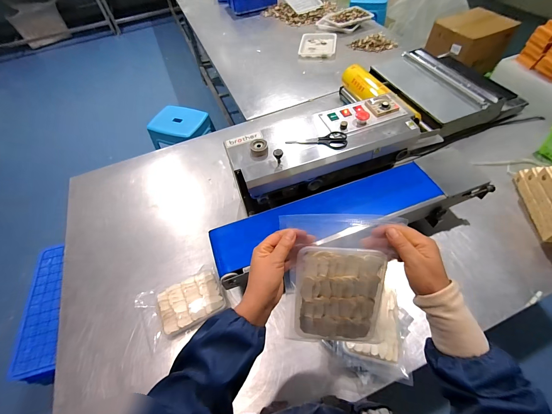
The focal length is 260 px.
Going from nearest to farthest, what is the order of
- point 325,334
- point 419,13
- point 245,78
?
point 325,334, point 245,78, point 419,13

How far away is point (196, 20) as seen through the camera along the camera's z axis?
70.25 inches

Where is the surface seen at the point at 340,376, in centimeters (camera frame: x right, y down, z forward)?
(14.9, 39.3, 61.2)

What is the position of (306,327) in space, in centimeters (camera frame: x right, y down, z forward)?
(5.3, 20.5, 44.9)

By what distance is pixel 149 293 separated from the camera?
0.742m

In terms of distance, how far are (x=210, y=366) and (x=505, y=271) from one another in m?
0.811

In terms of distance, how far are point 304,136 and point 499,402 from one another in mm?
617

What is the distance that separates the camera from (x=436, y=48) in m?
2.015

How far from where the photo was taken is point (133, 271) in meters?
0.798

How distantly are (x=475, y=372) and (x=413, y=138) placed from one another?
581mm

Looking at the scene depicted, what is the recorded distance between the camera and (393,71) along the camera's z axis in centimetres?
109.9

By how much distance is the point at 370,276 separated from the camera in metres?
0.403

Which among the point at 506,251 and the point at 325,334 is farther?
the point at 506,251

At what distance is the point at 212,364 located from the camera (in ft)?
1.084

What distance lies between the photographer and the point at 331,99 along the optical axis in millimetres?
1176

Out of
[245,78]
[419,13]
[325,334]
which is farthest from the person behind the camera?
[419,13]

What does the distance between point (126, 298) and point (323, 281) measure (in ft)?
2.057

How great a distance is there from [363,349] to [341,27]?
1592 mm

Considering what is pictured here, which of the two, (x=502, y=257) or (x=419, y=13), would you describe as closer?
(x=502, y=257)

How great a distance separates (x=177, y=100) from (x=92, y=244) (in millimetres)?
2041

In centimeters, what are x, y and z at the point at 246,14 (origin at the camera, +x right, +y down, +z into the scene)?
(-19.6, -129.0, 176.2)

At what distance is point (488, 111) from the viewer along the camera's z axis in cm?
93.3

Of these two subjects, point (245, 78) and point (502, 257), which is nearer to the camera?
point (502, 257)
